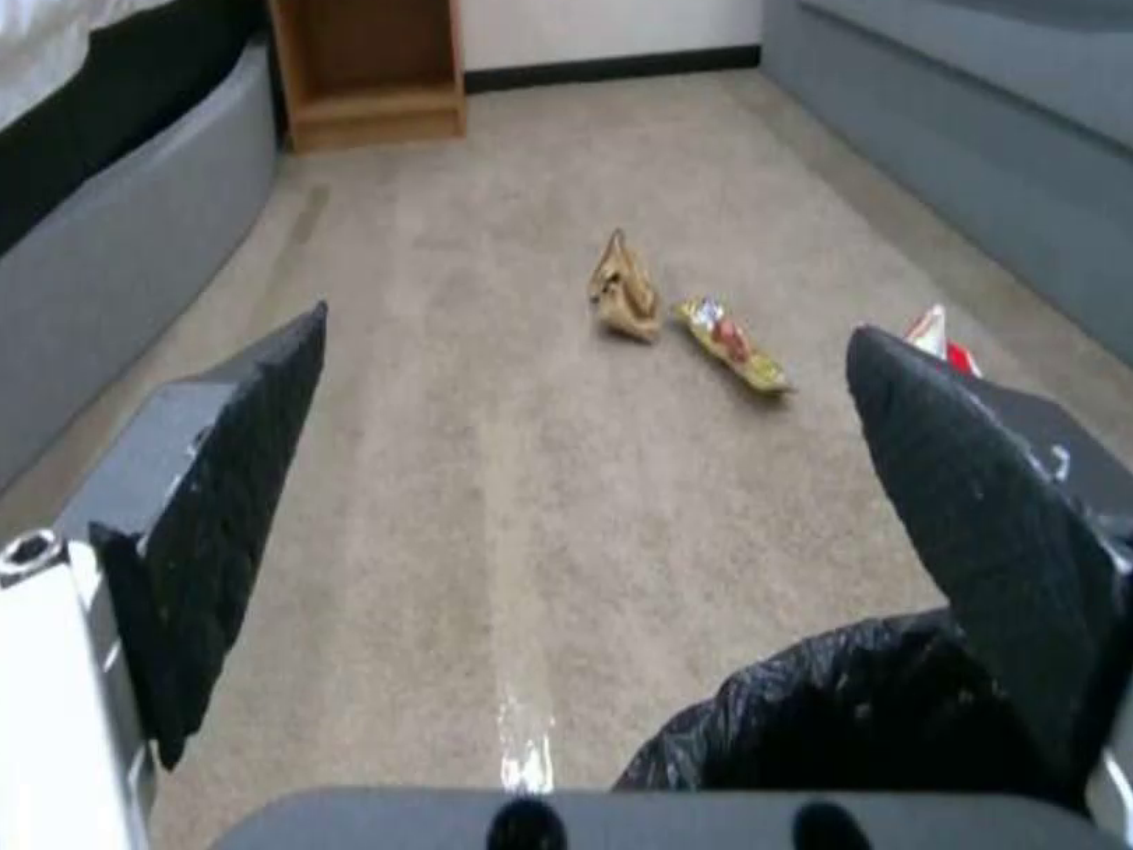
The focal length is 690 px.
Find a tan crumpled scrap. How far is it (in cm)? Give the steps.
Pixel: (623, 288)
Edge pixels: (600, 257), (647, 341)
Size in pixels = sqrt((647 - 600)**2 + (341 - 257)**2) = 96 px
True size ~ 13.2 cm
Distance from the camera = focal length * true size / size in pixels = 690 * 13.2 / 96 = 94.9 cm
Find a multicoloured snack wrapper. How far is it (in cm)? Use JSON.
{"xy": [734, 346], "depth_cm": 86.2}
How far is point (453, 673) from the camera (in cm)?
56.0
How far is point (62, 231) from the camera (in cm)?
81.0
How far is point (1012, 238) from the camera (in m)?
0.962
